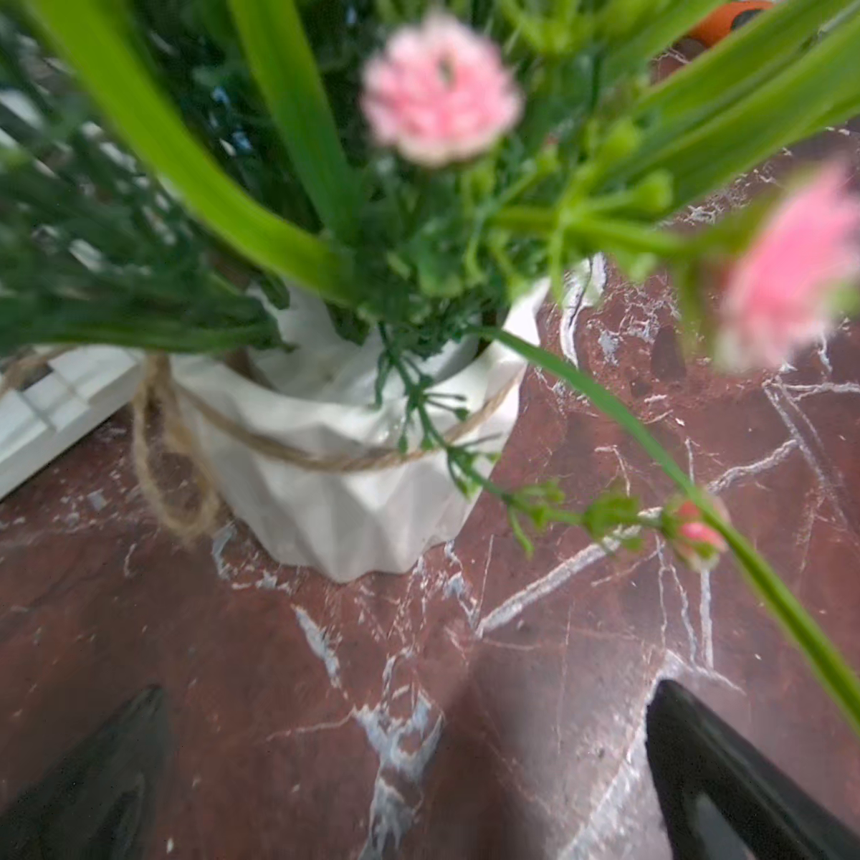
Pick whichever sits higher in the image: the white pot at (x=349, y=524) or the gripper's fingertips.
the white pot at (x=349, y=524)
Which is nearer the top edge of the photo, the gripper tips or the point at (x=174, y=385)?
the point at (x=174, y=385)
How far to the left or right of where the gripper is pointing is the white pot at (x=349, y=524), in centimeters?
left 1.3 centimeters
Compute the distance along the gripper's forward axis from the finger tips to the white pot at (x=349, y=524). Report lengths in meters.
approx. 0.027 meters
